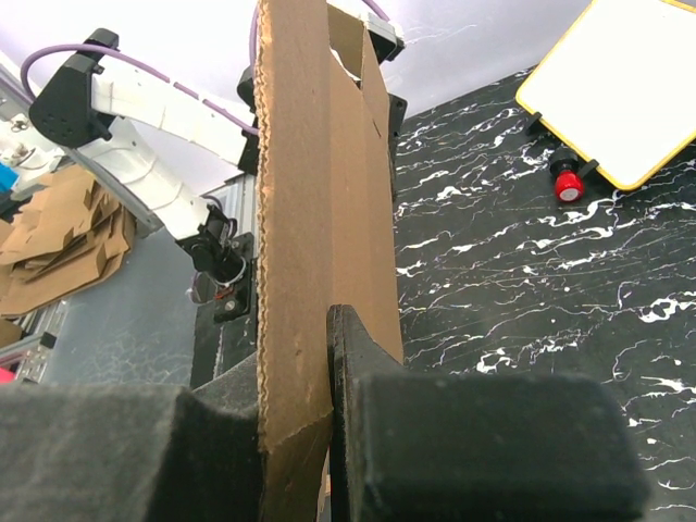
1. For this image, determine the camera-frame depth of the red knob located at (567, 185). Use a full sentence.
The red knob located at (567, 185) has a depth from the camera of 59.4 cm.
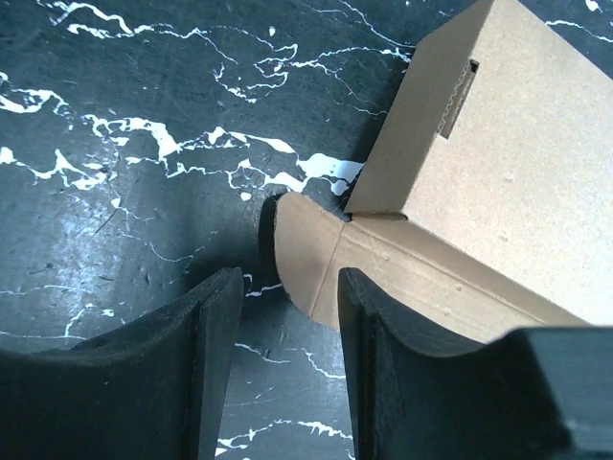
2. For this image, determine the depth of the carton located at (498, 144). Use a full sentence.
The carton located at (498, 144) has a depth from the camera of 13.5 cm.
